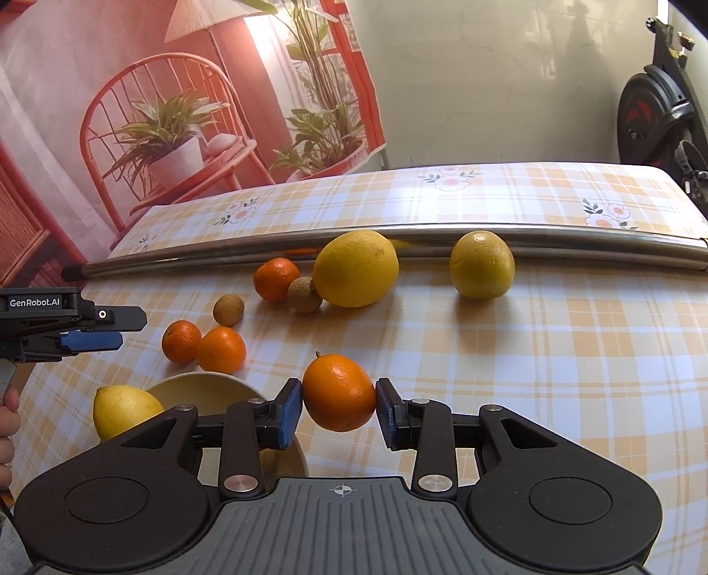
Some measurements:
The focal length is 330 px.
I'm wondering how far the large lemon at x=357, y=268 is from the printed backdrop at x=177, y=111.
Best guess: 71.2 centimetres.
I'm wondering how far the cream bowl at x=202, y=389 is from the long steel pole at x=443, y=241.
Best guess: 21.2 centimetres.
I'm wondering how far the checked tablecloth at x=553, y=354 is from the smaller yellow fruit at x=481, y=265.
Best guess: 7.6 centimetres.
I'm wondering how far the point at x=225, y=120 is from the point at x=251, y=37.
Best guess: 25.3 centimetres.
I'm wondering how far the point at x=389, y=324 is from the point at x=339, y=511.
Best guess: 19.2 centimetres.
